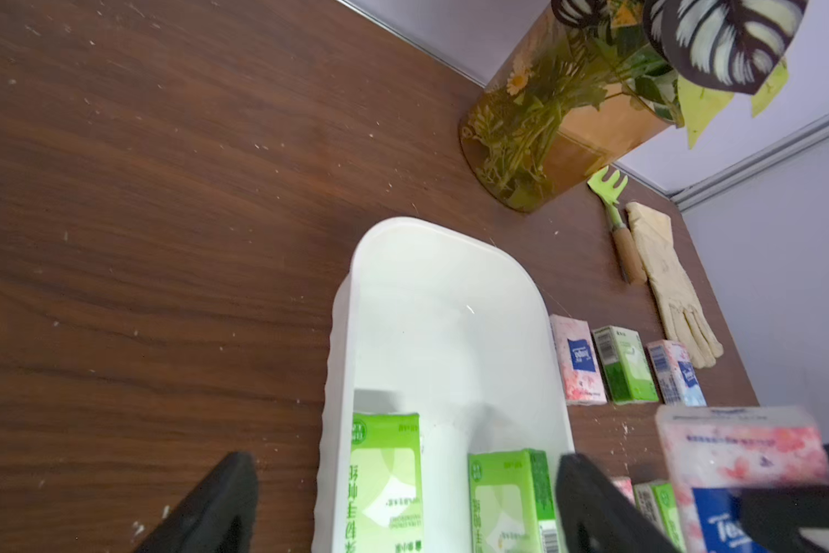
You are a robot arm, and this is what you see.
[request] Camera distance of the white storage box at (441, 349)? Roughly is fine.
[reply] Depth: 30 cm.
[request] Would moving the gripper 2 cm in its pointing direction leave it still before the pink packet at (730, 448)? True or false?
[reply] True
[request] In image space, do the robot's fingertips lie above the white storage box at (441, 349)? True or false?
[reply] False.
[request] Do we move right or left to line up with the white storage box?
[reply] I'm going with right.
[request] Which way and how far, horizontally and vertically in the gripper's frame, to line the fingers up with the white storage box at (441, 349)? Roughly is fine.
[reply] The gripper should go 2 cm to the right and 12 cm down.
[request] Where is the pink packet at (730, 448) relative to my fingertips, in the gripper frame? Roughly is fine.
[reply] The hand-frame displacement from the fingertips to the pink packet at (730, 448) is 14 cm to the right, 5 cm down and 4 cm forward.
